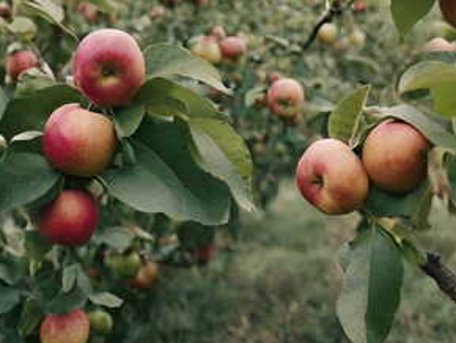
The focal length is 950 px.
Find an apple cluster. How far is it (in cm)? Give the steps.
Pixel: (356, 172)
Edge pixels: (297, 186), (430, 147)
Size in the image = sqrt((430 - 297)^2 + (186 - 147)^2) = 139 px
True size: about 12.0 cm
Distance from the camera = focal length * true size / size in the image = 950 * 12.0 / 139 = 82.0 cm
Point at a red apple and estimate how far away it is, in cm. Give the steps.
Pixel: (109, 66)
Edge pixels: (102, 29), (115, 106)
Size in the image = sqrt((115 - 102)^2 + (106 - 29)^2) = 78 px
True size: about 6.8 cm
Distance from the camera = focal length * true size / size in the image = 950 * 6.8 / 78 = 82.8 cm
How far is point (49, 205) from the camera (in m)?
0.857
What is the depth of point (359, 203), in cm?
84.2
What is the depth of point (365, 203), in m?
0.847
